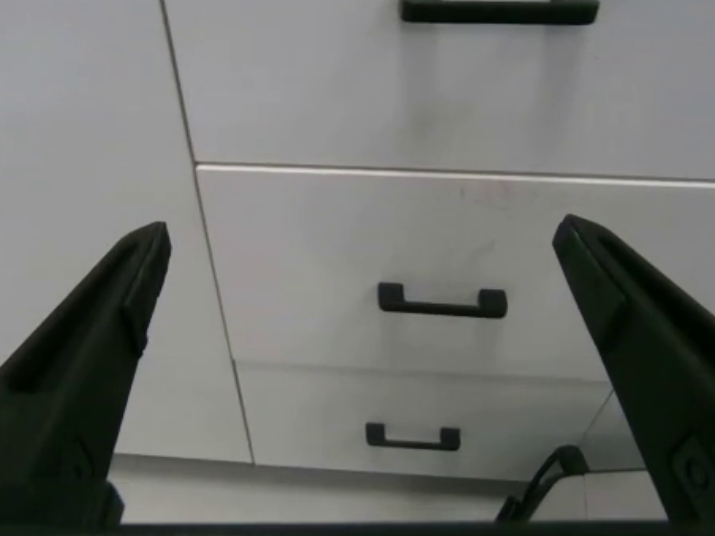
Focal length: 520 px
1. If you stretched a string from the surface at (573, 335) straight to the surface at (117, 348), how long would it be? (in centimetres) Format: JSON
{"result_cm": 42}
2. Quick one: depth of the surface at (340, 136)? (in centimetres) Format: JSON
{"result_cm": 33}
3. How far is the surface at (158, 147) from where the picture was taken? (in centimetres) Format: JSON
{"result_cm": 34}
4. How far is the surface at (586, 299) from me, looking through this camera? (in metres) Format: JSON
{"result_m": 0.12}
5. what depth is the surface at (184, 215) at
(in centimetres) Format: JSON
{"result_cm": 38}
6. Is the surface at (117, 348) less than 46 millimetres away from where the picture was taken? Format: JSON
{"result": false}
